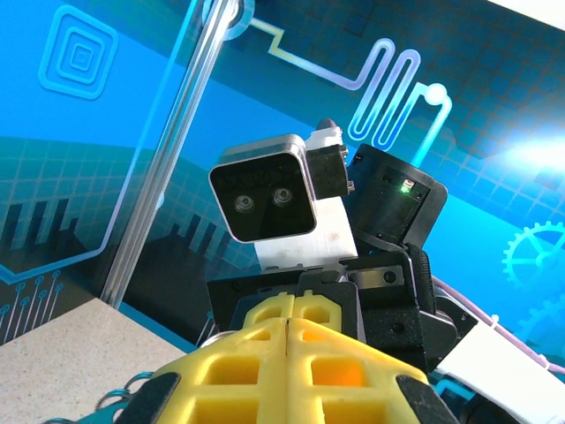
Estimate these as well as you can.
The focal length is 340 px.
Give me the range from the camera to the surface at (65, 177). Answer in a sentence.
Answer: The photo places the surface at (65, 177) at a depth of 576 mm.
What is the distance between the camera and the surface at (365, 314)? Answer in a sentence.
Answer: The surface at (365, 314) appears at a camera distance of 164 mm.
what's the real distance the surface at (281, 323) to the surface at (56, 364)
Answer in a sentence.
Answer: A straight line from the surface at (281, 323) to the surface at (56, 364) would be 740 mm long.
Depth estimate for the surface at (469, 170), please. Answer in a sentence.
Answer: The z-distance from the camera to the surface at (469, 170) is 661 mm.
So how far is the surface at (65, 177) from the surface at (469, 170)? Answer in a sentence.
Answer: The surface at (65, 177) and the surface at (469, 170) sit about 733 mm from each other.
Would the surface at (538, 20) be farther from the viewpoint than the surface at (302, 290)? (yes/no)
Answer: yes
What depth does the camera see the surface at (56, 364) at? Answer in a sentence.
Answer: The distance from the camera to the surface at (56, 364) is 635 mm.
